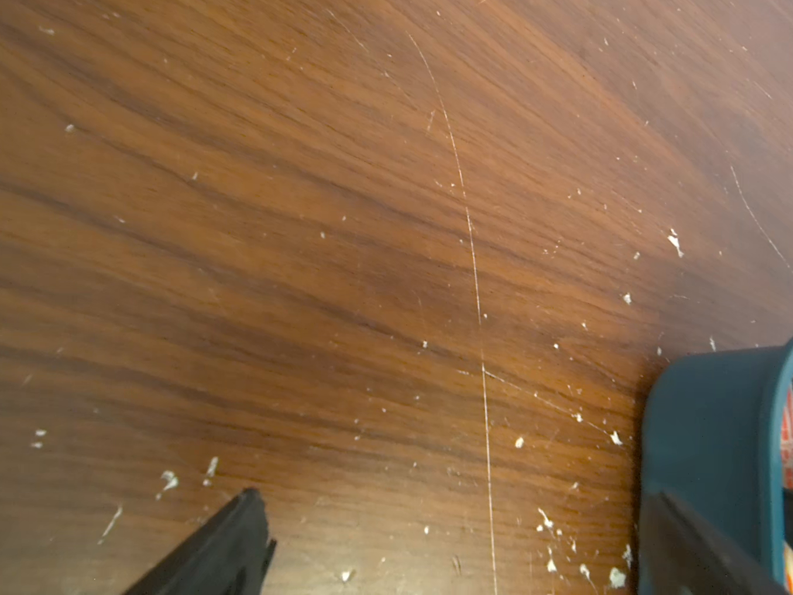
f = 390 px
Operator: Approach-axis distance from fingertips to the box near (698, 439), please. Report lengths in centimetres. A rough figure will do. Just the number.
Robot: 5
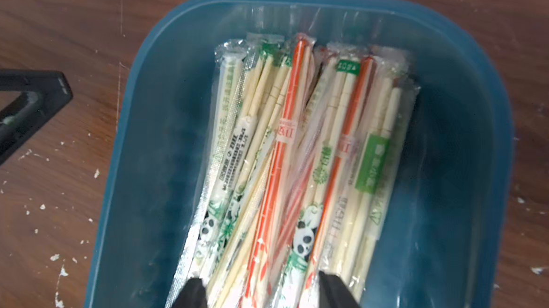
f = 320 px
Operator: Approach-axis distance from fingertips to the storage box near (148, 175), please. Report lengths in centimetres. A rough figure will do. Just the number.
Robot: 9
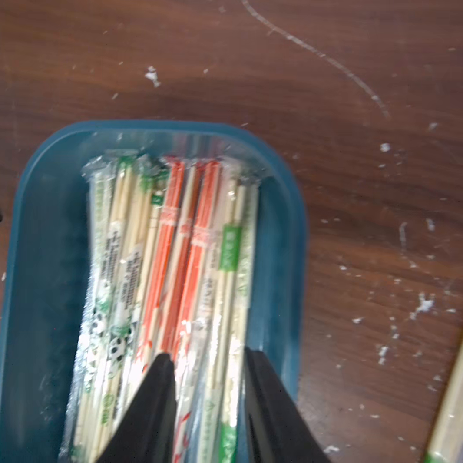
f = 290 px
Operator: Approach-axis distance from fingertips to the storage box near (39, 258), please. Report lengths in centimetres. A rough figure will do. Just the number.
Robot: 10
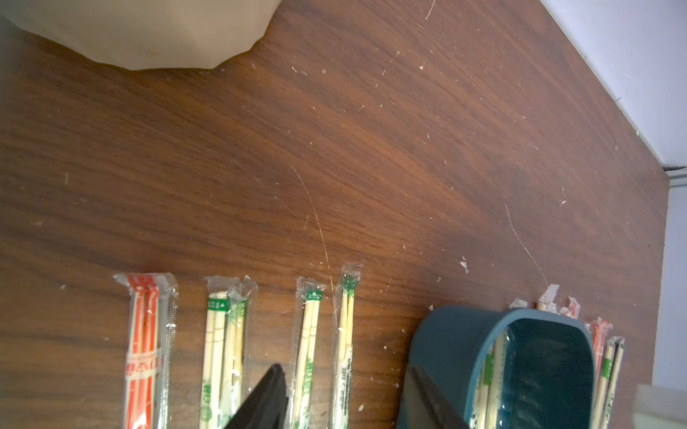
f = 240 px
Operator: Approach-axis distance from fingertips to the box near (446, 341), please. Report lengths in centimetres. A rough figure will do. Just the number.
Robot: 5
